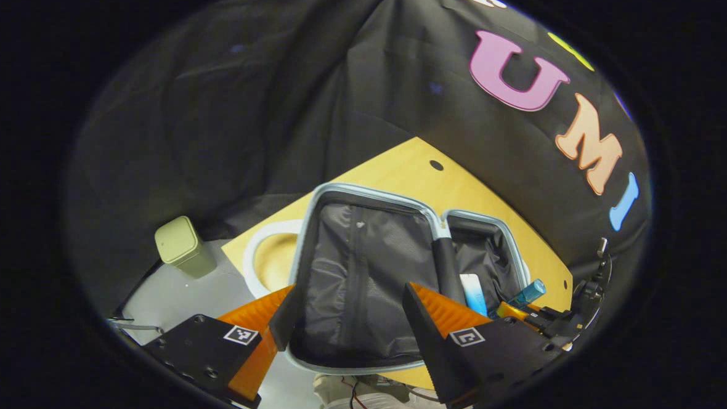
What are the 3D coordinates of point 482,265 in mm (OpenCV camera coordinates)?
(273, 156, 373)

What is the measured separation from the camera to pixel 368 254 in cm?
26.7

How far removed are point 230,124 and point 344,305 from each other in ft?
1.952

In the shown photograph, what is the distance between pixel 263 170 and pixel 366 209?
24.03 inches

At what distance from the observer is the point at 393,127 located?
78.6 centimetres

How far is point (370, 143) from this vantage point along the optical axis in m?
0.895

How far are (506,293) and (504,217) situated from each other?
0.351 metres

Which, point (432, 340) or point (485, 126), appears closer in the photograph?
point (432, 340)

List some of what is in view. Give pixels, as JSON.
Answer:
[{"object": "small pale green bin", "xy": [182, 246]}, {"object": "grey floor", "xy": [166, 297]}]

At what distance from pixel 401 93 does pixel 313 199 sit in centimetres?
65.9

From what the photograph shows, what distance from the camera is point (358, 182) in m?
0.451

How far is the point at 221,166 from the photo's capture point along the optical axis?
526mm

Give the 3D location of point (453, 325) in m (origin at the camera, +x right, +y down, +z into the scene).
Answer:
(0.046, 0.069, 0.074)

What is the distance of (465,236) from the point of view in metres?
0.408

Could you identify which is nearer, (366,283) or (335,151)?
(366,283)

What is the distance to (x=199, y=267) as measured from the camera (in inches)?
23.25

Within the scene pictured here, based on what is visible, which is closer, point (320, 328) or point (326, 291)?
point (320, 328)

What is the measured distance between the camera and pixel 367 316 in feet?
0.679
